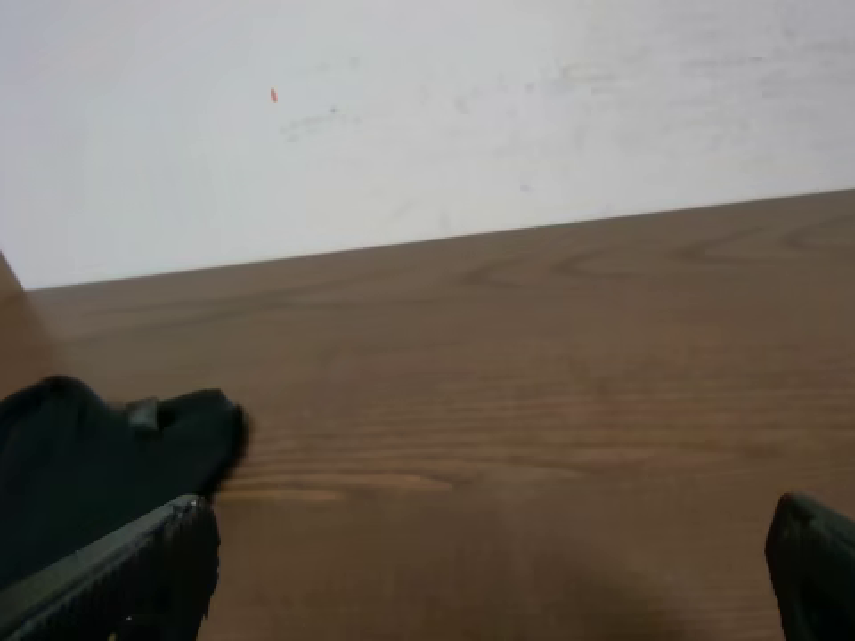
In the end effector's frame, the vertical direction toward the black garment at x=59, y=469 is down.
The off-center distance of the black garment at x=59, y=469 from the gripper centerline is 0.241 metres left.
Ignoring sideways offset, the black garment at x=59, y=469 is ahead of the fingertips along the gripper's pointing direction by 0.185 metres.
